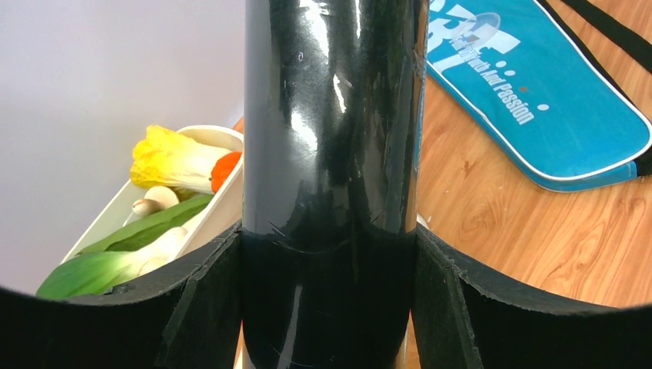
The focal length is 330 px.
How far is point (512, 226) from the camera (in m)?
0.31
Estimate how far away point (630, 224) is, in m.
0.27
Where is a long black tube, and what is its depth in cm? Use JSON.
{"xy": [336, 72], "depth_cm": 9.5}
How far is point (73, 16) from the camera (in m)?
0.51
